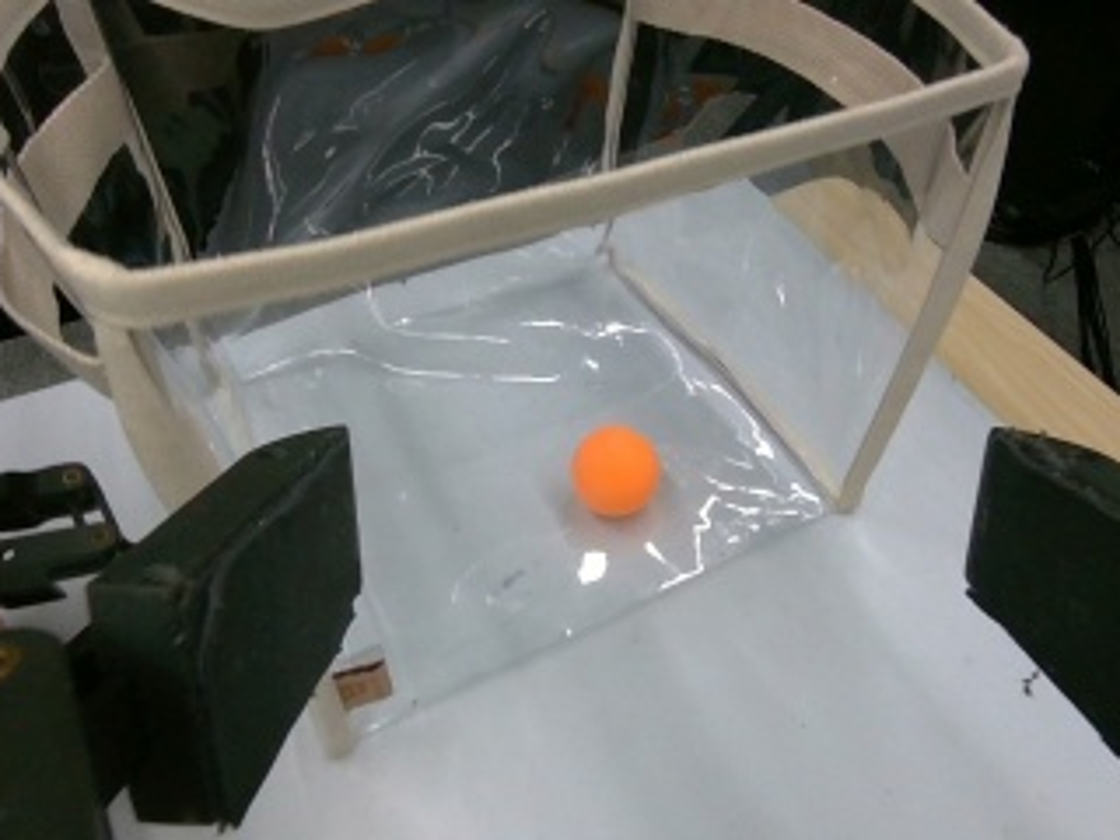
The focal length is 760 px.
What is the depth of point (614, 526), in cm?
35.0
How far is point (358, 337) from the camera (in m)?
0.412
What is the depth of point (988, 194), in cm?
23.2
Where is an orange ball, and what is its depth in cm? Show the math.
Pixel: (614, 463)
Edges: (601, 428), (629, 511)
Apparent span = √((629 - 601)² + (511 - 428)²) = 88 px
Real span ≈ 3.9 cm
Distance from the camera = focal length · real span / apparent span = 760 · 3.9 / 88 = 33.7 cm
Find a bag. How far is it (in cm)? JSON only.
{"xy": [687, 285], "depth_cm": 43.2}
